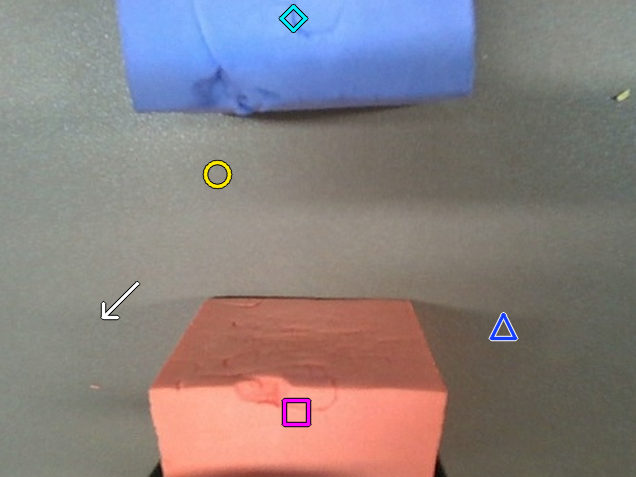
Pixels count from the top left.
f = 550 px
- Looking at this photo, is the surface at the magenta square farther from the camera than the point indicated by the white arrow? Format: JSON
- {"result": false}
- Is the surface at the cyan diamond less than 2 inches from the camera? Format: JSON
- {"result": false}
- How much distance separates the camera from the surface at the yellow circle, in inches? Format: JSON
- {"result_in": 6.4}
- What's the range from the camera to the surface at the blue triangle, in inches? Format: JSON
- {"result_in": 6.5}
